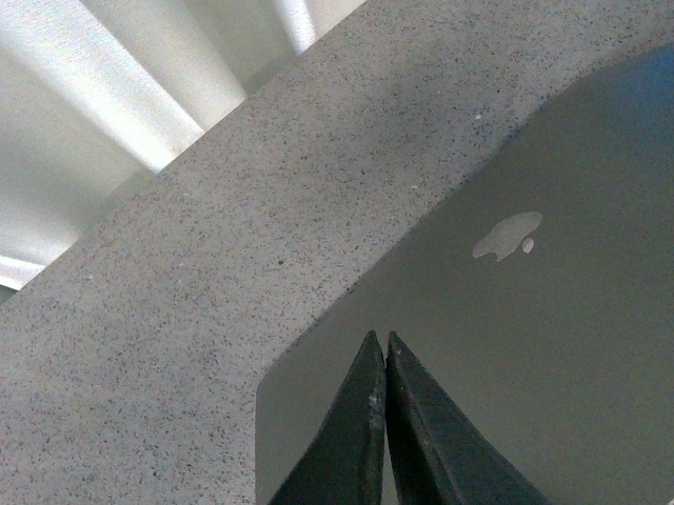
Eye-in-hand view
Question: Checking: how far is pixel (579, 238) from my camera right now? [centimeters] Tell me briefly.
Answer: The camera is separated from pixel (579, 238) by 25.1 cm.

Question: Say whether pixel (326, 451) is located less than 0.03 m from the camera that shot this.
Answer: no

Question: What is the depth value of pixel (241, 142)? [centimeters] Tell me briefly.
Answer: Pixel (241, 142) sits 37.3 cm from the camera.

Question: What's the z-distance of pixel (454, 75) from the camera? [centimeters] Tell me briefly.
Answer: Pixel (454, 75) is at a depth of 33.6 cm.

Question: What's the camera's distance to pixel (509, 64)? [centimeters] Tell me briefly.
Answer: The distance between the lens and pixel (509, 64) is 32.4 cm.

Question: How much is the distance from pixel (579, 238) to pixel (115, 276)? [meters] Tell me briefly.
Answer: The real-world distance between pixel (579, 238) and pixel (115, 276) is approximately 0.349 m.

